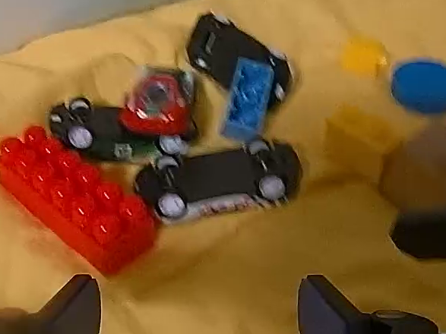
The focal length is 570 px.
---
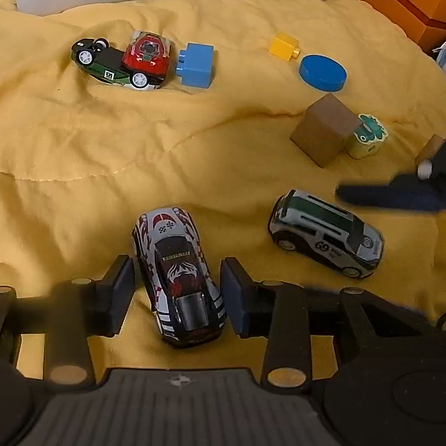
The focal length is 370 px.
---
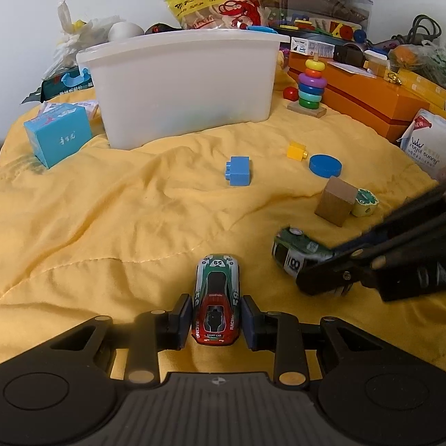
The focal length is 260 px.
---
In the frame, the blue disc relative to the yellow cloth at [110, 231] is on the right.
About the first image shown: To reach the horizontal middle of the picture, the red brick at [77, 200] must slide right.
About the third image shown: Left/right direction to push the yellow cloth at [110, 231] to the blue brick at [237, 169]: right.
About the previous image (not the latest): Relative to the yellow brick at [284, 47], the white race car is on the left in the image.
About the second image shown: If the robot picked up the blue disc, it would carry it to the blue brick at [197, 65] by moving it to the left in the frame.
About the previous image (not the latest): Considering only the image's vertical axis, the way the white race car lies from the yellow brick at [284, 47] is down.
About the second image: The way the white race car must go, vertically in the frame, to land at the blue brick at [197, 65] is up.
